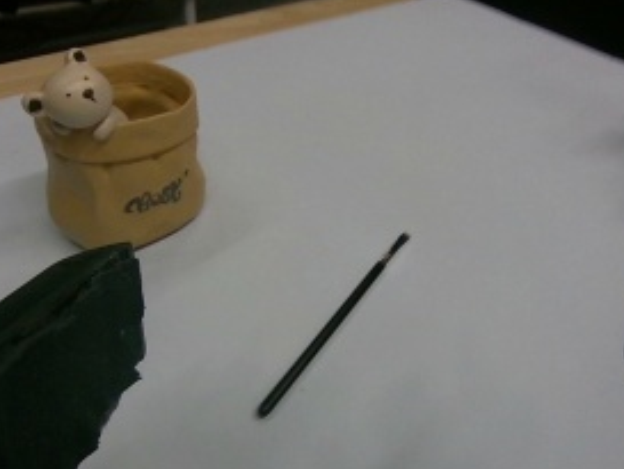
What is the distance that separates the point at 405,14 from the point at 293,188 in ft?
1.267

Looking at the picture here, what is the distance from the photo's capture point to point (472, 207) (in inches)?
13.49

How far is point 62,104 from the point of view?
0.213m

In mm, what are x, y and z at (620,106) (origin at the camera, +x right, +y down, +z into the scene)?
(314, -130, 488)

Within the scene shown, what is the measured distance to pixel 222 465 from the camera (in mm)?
200

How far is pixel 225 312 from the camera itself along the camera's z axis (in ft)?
0.842

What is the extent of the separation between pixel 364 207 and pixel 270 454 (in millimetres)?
175

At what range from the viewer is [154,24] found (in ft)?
6.533

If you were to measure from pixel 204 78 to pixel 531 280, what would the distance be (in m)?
0.312

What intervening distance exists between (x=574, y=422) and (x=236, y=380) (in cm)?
16.1

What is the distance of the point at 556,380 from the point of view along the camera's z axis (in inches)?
9.57

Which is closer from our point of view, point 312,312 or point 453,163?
point 312,312

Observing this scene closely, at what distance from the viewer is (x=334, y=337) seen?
0.251 metres

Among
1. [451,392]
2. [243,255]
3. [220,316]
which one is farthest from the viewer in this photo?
[243,255]

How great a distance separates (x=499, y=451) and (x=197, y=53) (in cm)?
41.7

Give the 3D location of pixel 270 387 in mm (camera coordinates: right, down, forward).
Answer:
(-19, 71, 228)

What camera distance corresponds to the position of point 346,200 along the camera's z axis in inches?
13.12

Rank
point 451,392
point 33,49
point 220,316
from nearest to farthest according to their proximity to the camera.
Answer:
1. point 451,392
2. point 220,316
3. point 33,49

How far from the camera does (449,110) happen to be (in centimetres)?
44.2

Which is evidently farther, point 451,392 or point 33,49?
point 33,49

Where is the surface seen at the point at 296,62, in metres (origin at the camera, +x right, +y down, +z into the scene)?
(-0.015, -0.165, 0.482)

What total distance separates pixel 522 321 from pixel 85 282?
9.85 inches
